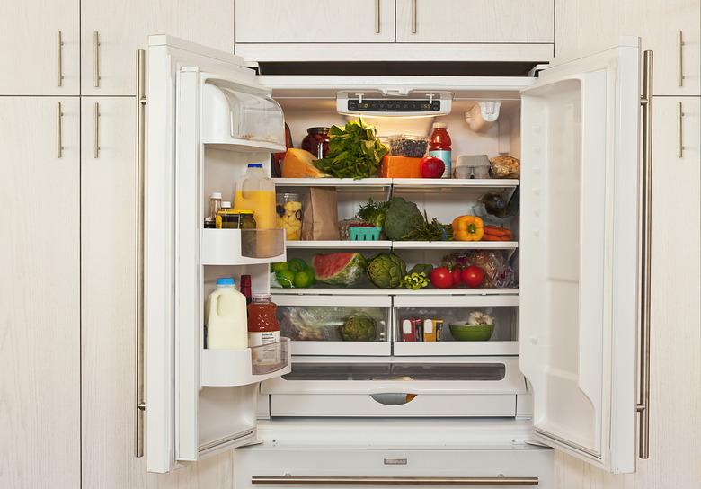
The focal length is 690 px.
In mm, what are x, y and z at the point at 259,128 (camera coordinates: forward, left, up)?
(1887, 251, 320)

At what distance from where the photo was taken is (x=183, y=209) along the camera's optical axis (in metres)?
1.72

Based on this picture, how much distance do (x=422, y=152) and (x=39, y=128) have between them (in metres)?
1.21

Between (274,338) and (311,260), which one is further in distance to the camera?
(311,260)

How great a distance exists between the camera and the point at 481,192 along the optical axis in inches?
96.4

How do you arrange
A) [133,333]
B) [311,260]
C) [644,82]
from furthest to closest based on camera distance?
1. [311,260]
2. [133,333]
3. [644,82]

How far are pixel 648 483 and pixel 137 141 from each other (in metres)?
1.73

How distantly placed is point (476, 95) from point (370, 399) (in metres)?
1.01

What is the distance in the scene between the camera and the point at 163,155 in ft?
5.58

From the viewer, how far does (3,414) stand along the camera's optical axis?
202cm

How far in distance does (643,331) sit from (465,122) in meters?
1.06

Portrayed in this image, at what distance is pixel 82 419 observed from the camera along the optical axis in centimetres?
203

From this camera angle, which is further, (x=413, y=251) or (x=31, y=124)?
(x=413, y=251)

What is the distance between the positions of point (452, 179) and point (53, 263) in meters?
1.25

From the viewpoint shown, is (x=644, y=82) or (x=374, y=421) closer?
(x=644, y=82)

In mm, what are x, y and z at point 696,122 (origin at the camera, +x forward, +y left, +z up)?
(1964, -989, 349)

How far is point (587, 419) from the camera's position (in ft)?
6.09

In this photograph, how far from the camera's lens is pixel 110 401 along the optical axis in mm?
2035

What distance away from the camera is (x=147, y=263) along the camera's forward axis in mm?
1725

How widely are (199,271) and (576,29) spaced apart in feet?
4.22

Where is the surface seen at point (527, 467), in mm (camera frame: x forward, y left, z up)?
(2066, -532, -673)

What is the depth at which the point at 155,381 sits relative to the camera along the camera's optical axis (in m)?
1.71

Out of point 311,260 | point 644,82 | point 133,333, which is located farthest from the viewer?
point 311,260
